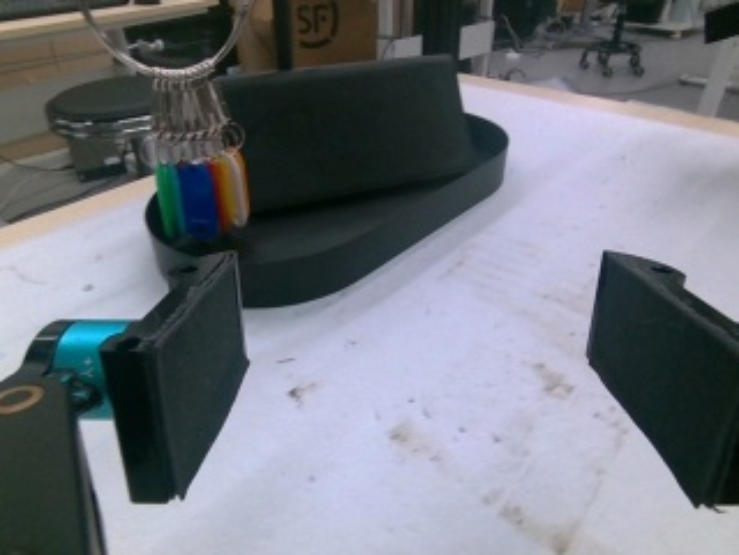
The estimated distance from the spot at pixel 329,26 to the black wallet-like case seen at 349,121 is 238.7 cm.
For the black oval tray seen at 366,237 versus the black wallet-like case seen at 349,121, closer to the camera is the black oval tray.
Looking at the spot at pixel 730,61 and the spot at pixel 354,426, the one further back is the spot at pixel 730,61.
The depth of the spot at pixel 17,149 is 208.3 cm.
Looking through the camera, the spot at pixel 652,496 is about 17.9 cm away.
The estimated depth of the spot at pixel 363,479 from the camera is 18.7 cm.
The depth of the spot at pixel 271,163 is 34.8 cm.
